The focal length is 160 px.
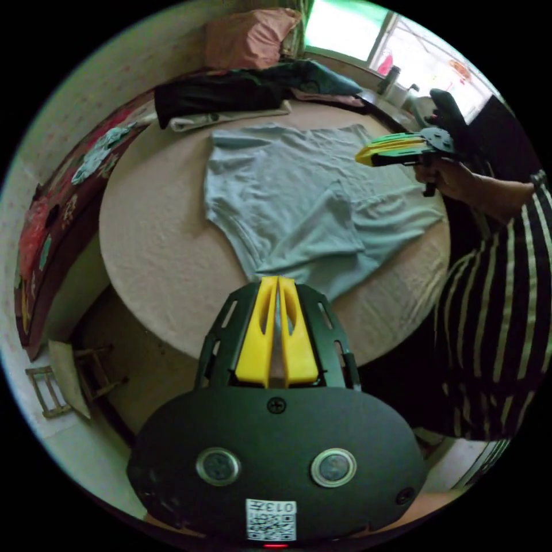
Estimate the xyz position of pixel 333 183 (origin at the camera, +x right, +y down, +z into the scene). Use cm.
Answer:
(9.7, -17.5, 25.2)

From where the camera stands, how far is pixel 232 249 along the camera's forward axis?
0.691ft

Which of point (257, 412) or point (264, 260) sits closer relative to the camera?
point (257, 412)

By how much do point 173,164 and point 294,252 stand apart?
307 mm

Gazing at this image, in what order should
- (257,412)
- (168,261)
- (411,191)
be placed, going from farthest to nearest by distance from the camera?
(411,191)
(168,261)
(257,412)

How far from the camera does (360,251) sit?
223mm

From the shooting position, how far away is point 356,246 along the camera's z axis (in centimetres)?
21.9

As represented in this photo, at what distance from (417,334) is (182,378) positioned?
1118mm

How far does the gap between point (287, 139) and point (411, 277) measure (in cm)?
37.8

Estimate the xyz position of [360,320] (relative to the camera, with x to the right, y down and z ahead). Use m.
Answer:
(0.118, 0.058, 0.214)

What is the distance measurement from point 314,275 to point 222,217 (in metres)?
0.156

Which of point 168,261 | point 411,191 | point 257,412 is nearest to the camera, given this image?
point 257,412

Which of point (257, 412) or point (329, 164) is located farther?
point (329, 164)

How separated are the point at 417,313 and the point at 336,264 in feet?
0.638

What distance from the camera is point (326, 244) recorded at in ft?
0.703

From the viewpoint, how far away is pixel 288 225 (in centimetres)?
22.5

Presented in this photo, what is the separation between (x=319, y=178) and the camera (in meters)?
0.252

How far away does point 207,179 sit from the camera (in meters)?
0.225

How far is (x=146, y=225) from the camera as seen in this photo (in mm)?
204

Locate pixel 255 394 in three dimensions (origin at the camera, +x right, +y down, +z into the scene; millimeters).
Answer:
(-9, 40, 49)

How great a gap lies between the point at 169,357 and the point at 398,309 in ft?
3.662

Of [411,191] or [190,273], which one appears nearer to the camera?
[190,273]

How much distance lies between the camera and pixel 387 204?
0.260m
